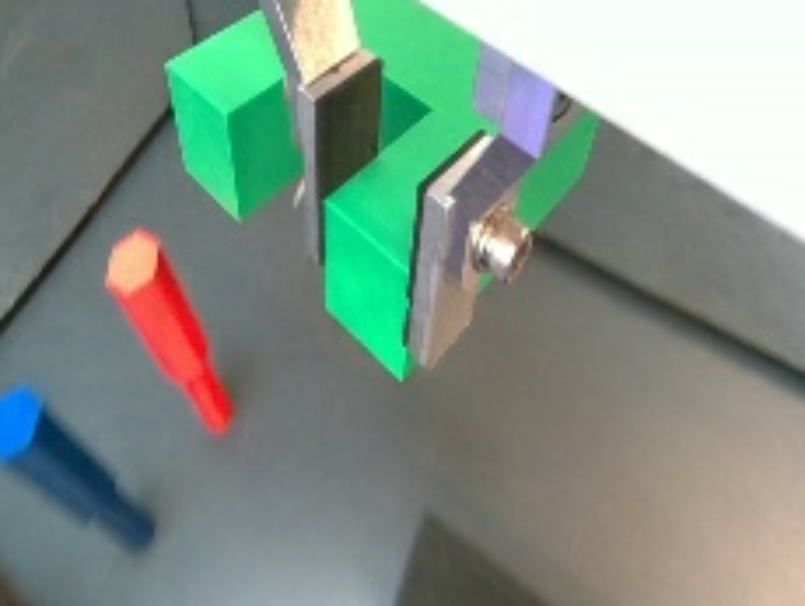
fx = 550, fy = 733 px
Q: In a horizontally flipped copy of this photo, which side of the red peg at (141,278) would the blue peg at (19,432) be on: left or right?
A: right
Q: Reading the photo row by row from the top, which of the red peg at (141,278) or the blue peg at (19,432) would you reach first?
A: the red peg
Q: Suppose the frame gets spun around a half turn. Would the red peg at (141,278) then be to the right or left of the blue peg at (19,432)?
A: left
